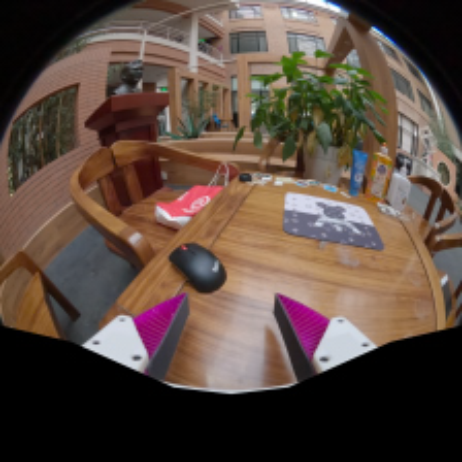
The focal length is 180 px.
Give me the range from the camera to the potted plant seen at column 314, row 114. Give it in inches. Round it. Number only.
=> 29
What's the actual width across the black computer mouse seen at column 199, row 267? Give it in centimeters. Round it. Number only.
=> 5
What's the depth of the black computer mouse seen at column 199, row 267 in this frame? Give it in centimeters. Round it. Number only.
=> 25
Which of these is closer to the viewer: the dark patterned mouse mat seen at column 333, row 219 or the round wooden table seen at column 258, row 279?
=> round wooden table
